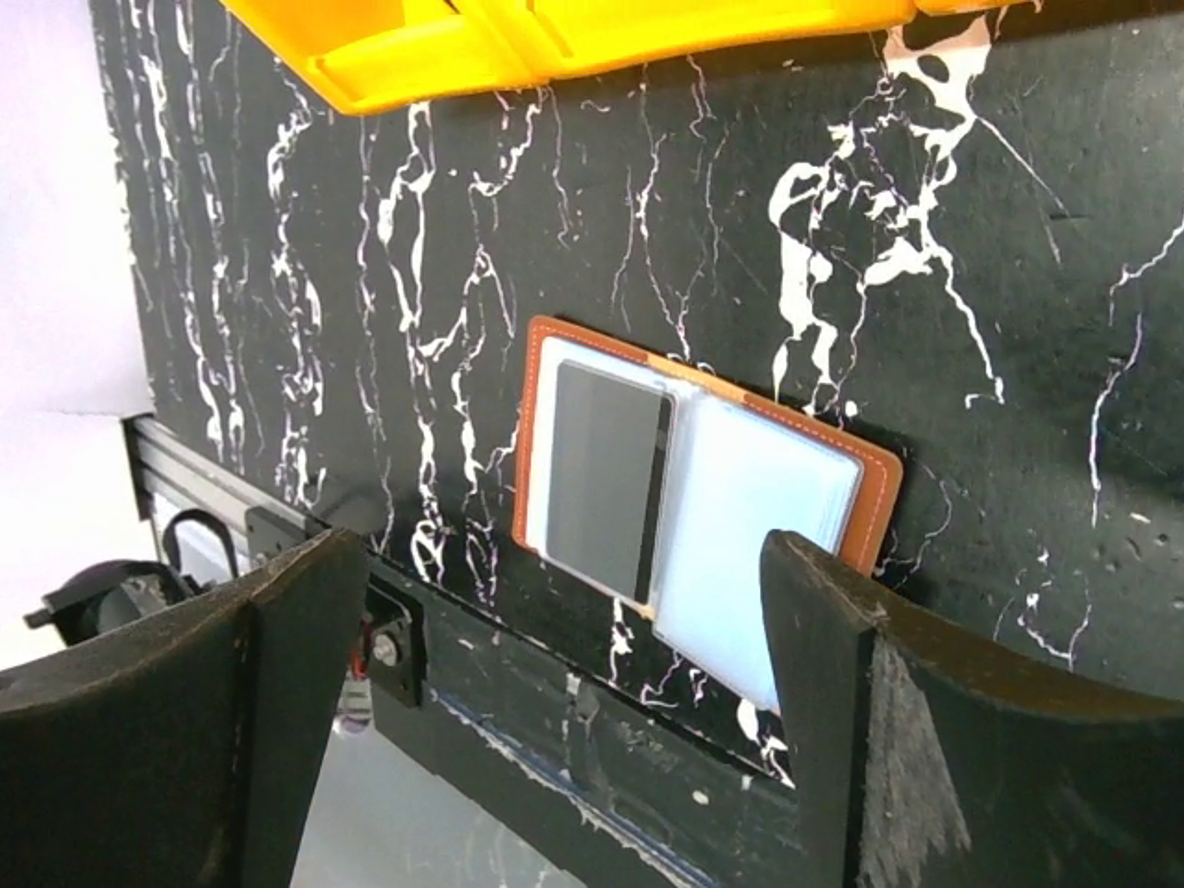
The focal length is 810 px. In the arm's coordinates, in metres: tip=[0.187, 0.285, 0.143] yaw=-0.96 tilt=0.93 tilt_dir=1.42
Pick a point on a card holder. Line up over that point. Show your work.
Card holder: pixel (665, 522)
Spot straight below the gripper: (869, 420)
Gap right in the picture: about -0.068 m
Gap up in the picture: about -0.048 m
Picture right, in the arm's axes = (cos(yaw), sin(yaw)) = (cos(-0.96), sin(-0.96)) = (0.574, -0.819)
Picture up, in the arm's axes = (-sin(yaw), cos(yaw)) = (0.819, 0.574)
Move = gap right * picture right + gap up * picture up = -0.068 * (0.574, -0.819) + (-0.048) * (0.819, 0.574) = (-0.078, 0.028) m
Goal = tip + move = (0.187, 0.285) + (-0.078, 0.028) = (0.109, 0.313) m
Length of the move = sqrt((-0.078)^2 + 0.028^2) = 0.083 m
Lined up before the move (within 0.02 m)? 0.083 >= 0.02, so no
